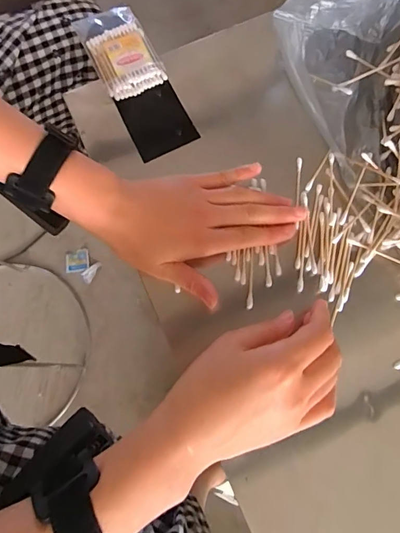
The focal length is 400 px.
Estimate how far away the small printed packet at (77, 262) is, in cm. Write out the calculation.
Opposite edges: (78, 248), (78, 273)
True size ≈ 5.3 cm
Size in pixels = 273 - 248 = 25 px
Depth = focal length * true size / size in pixels = 400 * 5.3 / 25 = 84.8 cm
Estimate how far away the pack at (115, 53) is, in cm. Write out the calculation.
Opposite edges: (100, 12), (142, 93)
True size ≈ 9.6 cm
Size in pixels = sqrt((142 - 100)^2 + (93 - 12)^2) = 91 px
Depth = focal length * true size / size in pixels = 400 * 9.6 / 91 = 42.2 cm
